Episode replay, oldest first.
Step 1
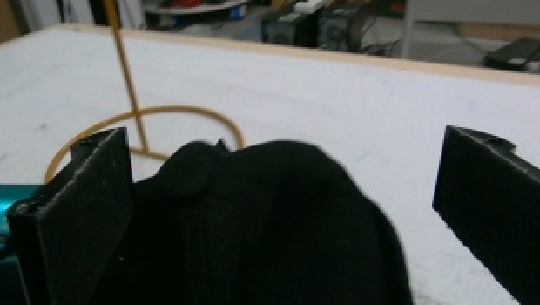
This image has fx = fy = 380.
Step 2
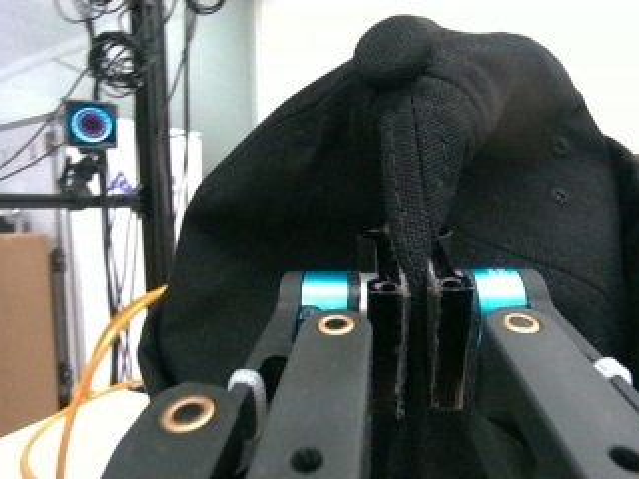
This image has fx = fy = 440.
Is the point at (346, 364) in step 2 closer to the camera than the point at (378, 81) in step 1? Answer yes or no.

Yes.

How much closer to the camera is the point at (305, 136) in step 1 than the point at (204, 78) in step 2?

113.4 inches.

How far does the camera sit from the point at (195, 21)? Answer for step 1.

Approximately 117.3 inches.

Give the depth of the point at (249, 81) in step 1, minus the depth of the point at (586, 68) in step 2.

-78.4 inches.

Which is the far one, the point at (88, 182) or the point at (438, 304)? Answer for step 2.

The point at (88, 182).

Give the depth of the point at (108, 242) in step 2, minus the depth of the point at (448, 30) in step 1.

-47.7 inches.

